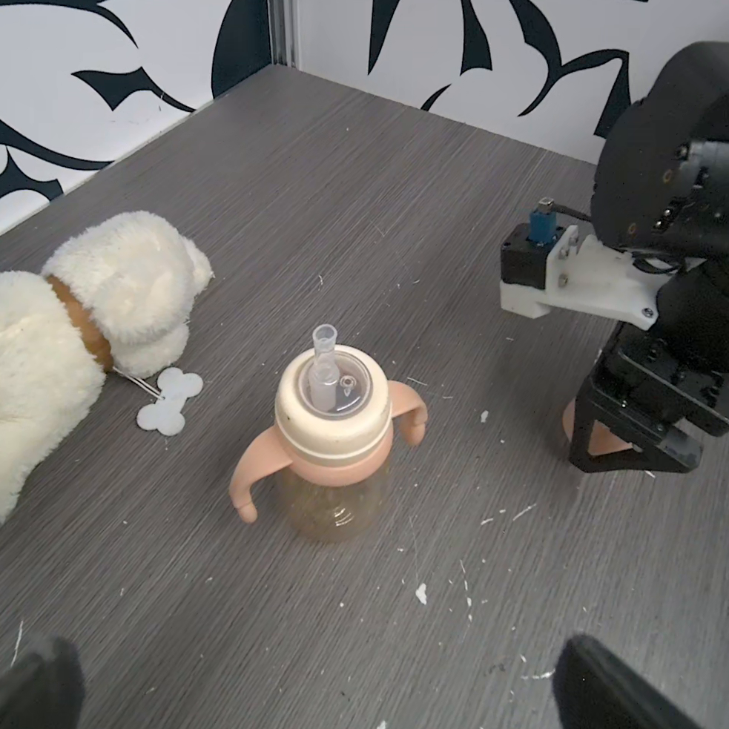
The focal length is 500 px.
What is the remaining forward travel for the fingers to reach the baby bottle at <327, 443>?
About 5.3 in.

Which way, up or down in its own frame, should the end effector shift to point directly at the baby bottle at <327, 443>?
Down.

